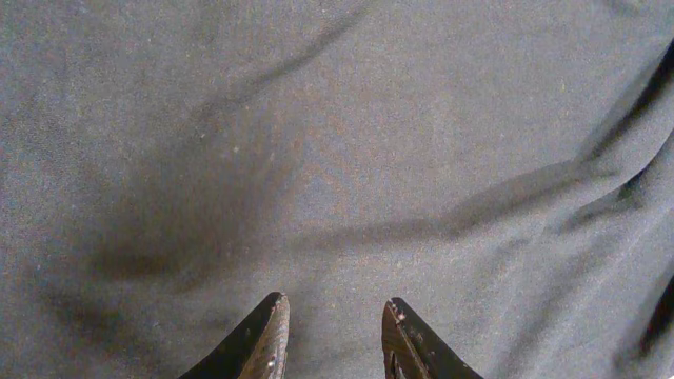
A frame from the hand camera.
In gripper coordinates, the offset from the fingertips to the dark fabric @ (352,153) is 7 millimeters right, 15 millimeters up and 88 millimeters forward.
